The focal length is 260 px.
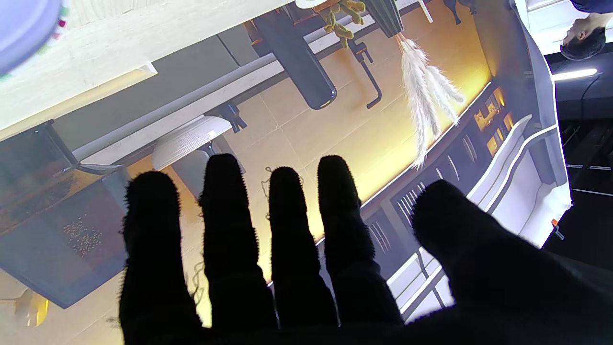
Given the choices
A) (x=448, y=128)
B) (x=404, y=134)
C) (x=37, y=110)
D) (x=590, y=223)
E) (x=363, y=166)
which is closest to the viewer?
(x=37, y=110)

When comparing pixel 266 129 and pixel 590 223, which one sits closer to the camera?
pixel 266 129

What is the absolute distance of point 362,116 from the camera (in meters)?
0.630

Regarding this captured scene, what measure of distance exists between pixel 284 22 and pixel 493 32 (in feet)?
2.633

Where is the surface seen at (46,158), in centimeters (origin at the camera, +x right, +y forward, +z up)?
(-38.4, 38.7, 2.0)

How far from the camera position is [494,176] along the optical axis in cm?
86.4

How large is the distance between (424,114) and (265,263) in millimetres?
571

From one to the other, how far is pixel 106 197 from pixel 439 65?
89.9cm

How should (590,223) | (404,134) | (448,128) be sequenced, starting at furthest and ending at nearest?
(590,223) > (448,128) > (404,134)

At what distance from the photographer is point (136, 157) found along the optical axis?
0.433 m

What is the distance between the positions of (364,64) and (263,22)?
25.9cm

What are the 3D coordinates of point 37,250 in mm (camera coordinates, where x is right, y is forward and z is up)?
(-389, 377, -116)

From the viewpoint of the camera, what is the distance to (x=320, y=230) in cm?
57.7

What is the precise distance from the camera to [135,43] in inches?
13.75

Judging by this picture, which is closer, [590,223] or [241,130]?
[241,130]

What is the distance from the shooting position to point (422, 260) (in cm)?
69.4

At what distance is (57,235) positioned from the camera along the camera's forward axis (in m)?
0.388

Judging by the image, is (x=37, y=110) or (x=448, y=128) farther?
(x=448, y=128)

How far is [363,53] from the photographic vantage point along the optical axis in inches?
25.50

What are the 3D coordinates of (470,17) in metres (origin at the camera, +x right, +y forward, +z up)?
(0.578, 0.891, 0.532)

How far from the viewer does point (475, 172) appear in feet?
2.677

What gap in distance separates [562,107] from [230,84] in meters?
4.506

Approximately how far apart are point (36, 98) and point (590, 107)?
4738 mm
